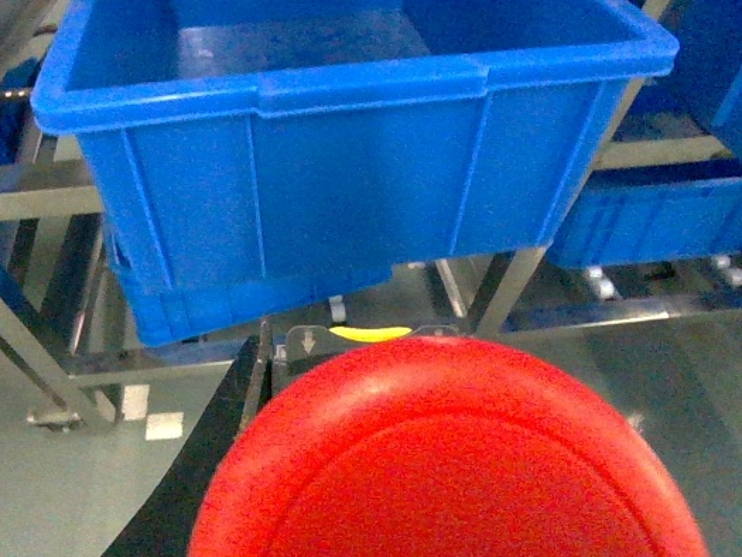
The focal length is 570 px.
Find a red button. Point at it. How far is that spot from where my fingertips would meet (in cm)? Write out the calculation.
Where the fingertips would meet: pixel (350, 361), depth ≈ 10.0 cm
Red button: pixel (445, 458), depth ≈ 6.3 cm
Forward = object depth - fingertip depth = 6.3 - 10.0 = -3.7 cm
Right of the fingertips ≈ 0.7 cm
Down from the fingertips ≈ 0.3 cm
Total distance = √(forward² + right² + down²) = √((-3.7)² + 0.7² + 0.3²) = 3.8 cm
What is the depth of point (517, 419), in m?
0.063
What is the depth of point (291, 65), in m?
0.675
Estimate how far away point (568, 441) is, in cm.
6.2
